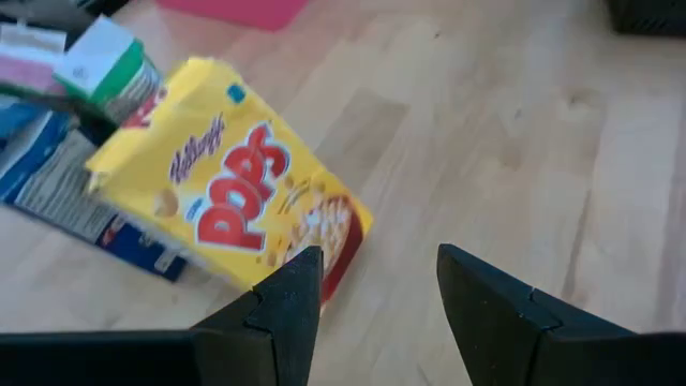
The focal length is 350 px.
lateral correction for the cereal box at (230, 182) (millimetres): left: 61
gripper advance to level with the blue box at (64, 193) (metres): 0.052
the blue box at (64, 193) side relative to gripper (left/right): left
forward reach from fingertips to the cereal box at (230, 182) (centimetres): 4.8
